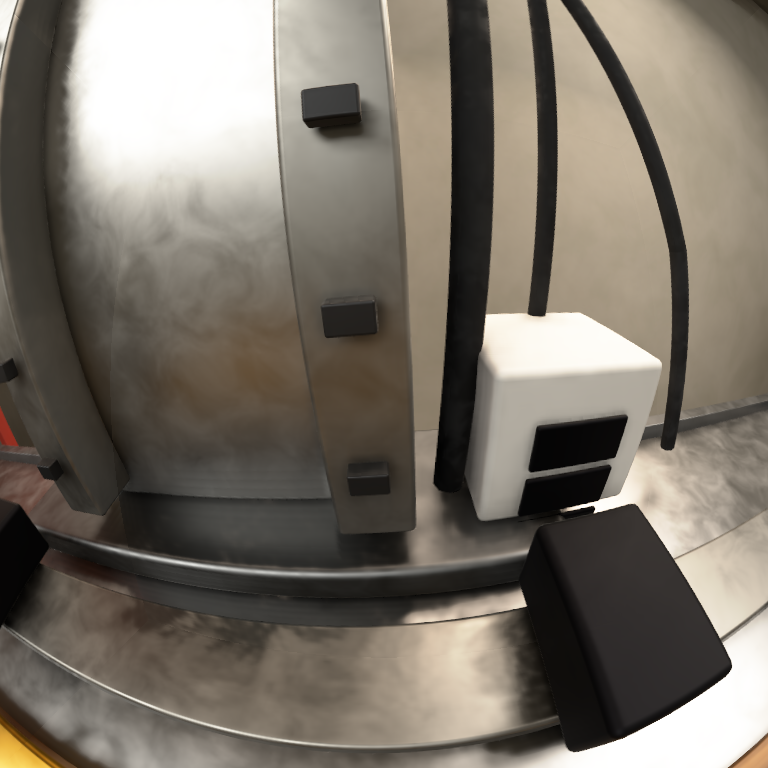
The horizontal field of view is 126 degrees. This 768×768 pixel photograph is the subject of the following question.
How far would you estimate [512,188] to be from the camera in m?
1.013

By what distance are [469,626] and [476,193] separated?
0.340 meters

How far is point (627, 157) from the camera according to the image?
0.920 metres

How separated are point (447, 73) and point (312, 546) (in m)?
1.338

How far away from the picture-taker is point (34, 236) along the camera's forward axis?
0.657ft

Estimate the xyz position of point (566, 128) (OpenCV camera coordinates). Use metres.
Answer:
(0.658, -0.921, 0.896)

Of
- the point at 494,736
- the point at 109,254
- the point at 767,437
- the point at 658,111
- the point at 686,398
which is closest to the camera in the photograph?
the point at 494,736

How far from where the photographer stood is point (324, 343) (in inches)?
8.36

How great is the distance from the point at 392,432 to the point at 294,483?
6.83 inches

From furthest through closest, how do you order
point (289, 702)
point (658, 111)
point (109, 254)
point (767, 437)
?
point (658, 111) > point (767, 437) > point (109, 254) > point (289, 702)

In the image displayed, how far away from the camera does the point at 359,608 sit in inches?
11.70

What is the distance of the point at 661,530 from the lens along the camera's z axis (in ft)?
1.035

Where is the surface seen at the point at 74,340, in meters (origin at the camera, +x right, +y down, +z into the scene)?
(-0.345, -0.048, 0.278)

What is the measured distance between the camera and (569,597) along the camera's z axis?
168mm

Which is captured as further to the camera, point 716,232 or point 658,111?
point 716,232

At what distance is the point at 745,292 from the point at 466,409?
215.3cm

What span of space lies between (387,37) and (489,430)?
0.968ft

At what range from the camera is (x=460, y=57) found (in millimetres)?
180

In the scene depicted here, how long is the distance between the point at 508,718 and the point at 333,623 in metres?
0.189

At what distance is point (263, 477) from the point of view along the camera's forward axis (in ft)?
1.170

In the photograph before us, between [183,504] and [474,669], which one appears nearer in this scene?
[474,669]

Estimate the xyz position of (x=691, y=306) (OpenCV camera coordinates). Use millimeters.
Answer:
(1478, -373, 1184)

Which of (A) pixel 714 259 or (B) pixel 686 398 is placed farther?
(B) pixel 686 398
